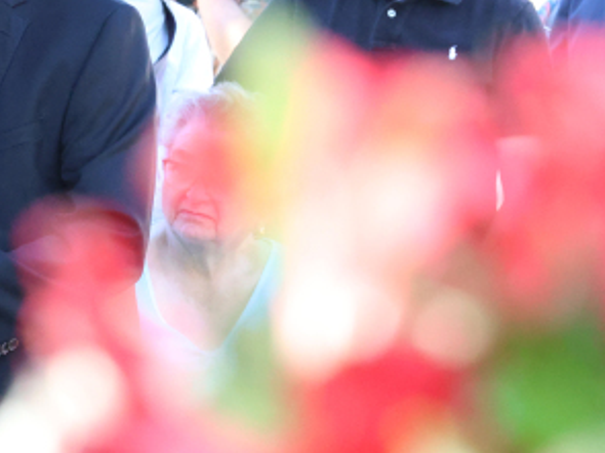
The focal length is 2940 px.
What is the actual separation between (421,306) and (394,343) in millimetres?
23

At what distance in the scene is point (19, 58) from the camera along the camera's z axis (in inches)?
200

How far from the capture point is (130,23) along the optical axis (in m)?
5.22

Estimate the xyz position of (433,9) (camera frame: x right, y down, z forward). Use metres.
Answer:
(0.34, -0.56, 7.67)

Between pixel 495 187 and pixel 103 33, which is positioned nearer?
pixel 495 187

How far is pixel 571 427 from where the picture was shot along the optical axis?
2.84 feet

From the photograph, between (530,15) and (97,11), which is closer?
(97,11)

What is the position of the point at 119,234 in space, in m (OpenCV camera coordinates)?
(-0.30, 0.01, 4.90)

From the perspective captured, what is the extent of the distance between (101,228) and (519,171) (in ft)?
12.3

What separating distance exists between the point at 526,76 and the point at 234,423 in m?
0.18

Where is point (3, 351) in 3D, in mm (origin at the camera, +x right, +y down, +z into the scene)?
(-501, 210, 4918)

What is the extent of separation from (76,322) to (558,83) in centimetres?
19

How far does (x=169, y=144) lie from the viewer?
5.98 m

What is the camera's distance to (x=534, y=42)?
1.34 meters

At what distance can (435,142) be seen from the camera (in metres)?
0.96

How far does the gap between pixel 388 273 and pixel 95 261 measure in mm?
191

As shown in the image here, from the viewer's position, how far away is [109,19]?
204 inches

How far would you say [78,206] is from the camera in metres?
4.95

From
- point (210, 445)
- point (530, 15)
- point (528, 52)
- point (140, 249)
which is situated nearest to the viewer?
point (210, 445)

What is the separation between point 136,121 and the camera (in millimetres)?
5146

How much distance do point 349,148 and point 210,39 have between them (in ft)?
27.2

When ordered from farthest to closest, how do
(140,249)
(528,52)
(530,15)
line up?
(530,15), (140,249), (528,52)
